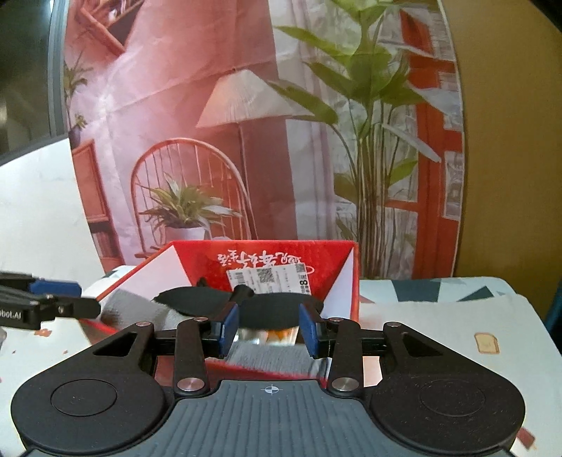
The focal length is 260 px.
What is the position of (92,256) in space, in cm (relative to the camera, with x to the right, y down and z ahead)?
(-87.0, 5.0, 108.1)

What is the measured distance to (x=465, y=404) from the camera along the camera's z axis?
4.0cm

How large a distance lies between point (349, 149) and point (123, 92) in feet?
2.24

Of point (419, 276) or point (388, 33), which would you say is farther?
point (419, 276)

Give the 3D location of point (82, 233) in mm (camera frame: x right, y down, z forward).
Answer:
(-905, -59, 1031)

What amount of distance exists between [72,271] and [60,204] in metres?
0.34

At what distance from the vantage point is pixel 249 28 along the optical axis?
0.45 metres

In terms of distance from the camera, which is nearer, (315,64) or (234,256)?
(234,256)

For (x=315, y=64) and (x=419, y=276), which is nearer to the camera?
(x=315, y=64)

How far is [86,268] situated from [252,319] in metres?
1.17

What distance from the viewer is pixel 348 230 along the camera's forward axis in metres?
0.60

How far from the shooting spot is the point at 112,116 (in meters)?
0.66

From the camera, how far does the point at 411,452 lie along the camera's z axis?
33mm

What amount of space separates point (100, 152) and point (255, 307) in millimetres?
805

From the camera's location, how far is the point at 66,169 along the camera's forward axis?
36.21 inches

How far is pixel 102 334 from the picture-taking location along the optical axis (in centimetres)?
23.2

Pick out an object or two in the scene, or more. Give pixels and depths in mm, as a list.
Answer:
- bench (456, 327): 321 mm

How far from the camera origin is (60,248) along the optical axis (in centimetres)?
97.2
